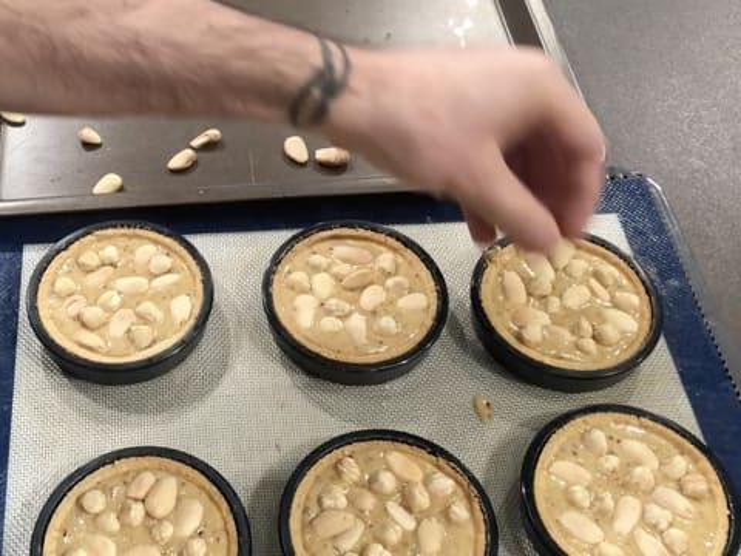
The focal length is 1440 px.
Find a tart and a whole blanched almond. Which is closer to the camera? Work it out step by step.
Tart: pixel (565, 311), depth ≈ 66.0 cm
Whole blanched almond: pixel (581, 527), depth ≈ 58.5 cm
Compare the depths: 58.5 < 66.0
Closer: whole blanched almond
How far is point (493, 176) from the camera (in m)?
0.468
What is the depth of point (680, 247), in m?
0.720
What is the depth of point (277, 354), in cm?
65.2
